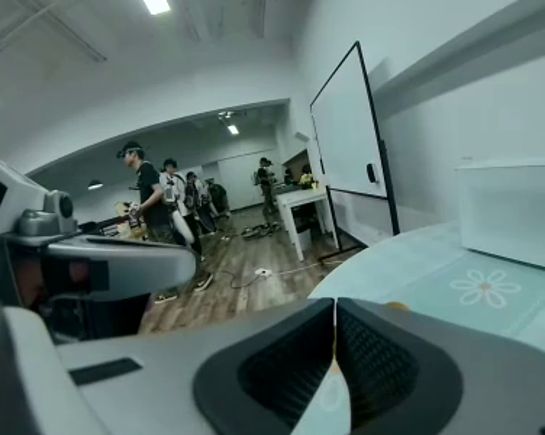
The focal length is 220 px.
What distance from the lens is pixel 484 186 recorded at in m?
0.359

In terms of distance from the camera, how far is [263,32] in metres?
2.527

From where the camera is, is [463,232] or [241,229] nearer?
[463,232]

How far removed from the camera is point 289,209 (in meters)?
2.462

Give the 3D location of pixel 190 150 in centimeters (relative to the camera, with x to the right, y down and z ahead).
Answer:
(-202.9, -157.3, 529.1)

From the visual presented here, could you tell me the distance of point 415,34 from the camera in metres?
0.629

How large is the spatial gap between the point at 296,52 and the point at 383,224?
260.6cm

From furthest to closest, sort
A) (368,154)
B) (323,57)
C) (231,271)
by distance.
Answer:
1. (231,271)
2. (323,57)
3. (368,154)

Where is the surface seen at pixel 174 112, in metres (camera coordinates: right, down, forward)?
(-1.363, -1.341, 2.780)

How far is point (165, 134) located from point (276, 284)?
15.844 feet

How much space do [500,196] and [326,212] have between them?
264.5 cm

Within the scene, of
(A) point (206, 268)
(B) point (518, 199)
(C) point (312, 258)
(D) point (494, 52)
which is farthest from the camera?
(A) point (206, 268)

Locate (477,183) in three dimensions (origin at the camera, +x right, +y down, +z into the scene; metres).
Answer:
(0.498, -0.078, 0.379)

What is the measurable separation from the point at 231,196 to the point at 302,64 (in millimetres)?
3535

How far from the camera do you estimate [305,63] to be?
2.345m

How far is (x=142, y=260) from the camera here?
0.144 meters

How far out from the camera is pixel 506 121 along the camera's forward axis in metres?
0.460

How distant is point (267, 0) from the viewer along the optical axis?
1.877m

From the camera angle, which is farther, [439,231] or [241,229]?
[241,229]

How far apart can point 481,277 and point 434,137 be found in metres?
0.878

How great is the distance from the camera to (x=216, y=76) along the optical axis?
8.991 feet

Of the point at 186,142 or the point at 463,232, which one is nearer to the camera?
the point at 463,232

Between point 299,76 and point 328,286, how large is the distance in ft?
10.024
